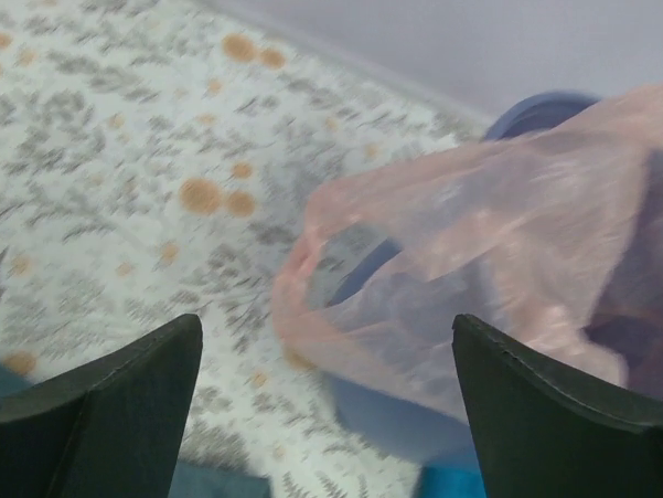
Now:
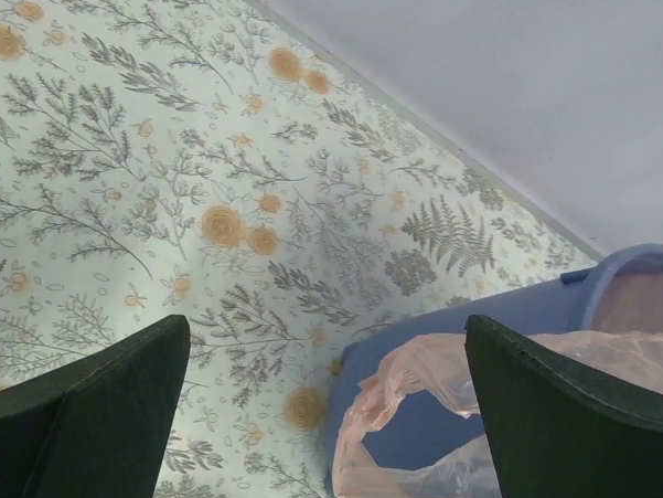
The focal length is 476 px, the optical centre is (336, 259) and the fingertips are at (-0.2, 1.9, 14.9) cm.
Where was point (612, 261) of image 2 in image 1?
[514, 108]
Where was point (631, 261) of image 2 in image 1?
[530, 110]
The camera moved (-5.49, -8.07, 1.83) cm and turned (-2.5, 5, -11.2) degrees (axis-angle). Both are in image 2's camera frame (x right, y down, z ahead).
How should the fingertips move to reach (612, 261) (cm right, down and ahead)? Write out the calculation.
Match in image 1: (514, 108)
Lens distortion: small
With the camera's turn undone = (514, 108) rotated by (2.5, -5, 11.2) degrees = (497, 123)
Parallax in y = 123 − 261 = -138 px
Pixels from centre = 123 − 259 = -136 px
Depth = (focal length × move down − pixels from centre × move ahead) / parallax = (476 × (-8.07) − (-136) × 1.83) / (-138) = (-3841.32 − (-248.88)) / (-138) = -3592.44 / (-138) = 26.0 cm
Right of the camera = (x − centre x) × depth / focal length = (612 − 336) × 26.0 / 476 = 15.1 cm
Down from the camera = (y − centre y) × depth / focal length = (261 − 259) × 26.0 / 476 = 0.1 cm
From the fingertips = (right, down, depth) − fingertips = (15.1, 0.1, 26.0) − (-0.2, 1.9, 14.9) = (15.3, -1.8, 11.1) cm
Between the fingers? no
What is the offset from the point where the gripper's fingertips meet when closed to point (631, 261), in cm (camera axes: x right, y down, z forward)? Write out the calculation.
Match in image 1: (530, 110)
Lens distortion: small
With the camera's turn undone = (530, 110) rotated by (2.5, -5, 11.2) degrees = (512, 128)
Parallax in y = 128 − 261 = -133 px
Pixels from centre = 128 − 259 = -131 px
Depth = (focal length × move down − pixels from centre × move ahead) / parallax = (476 × (-8.07) − (-131) × 1.83) / (-133) = (-3841.32 − (-239.73)) / (-133) = -3601.59 / (-133) = 27.1 cm
Right of the camera ≈ 17.0 cm
Down from the camera ≈ 0.1 cm
From the fingertips = (right, down, depth) − fingertips = (17.0, 0.1, 27.1) − (-0.2, 1.9, 14.9) = (17.2, -1.8, 12.2) cm
Between the fingers? no
